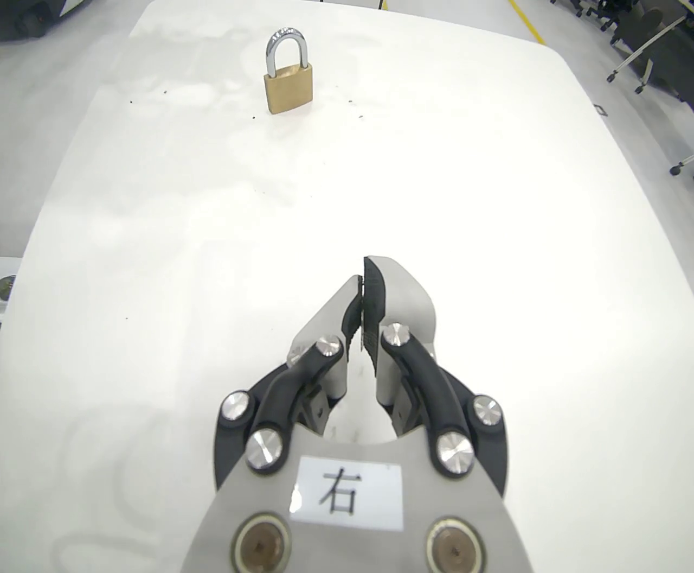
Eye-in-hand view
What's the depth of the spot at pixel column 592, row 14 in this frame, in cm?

264.3

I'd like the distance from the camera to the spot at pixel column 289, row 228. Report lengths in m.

0.192

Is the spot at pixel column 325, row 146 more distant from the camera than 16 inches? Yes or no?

no

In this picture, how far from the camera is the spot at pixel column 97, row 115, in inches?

8.3

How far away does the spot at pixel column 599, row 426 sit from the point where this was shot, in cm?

16.2

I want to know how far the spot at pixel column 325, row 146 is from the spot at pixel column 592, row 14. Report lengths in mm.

4862

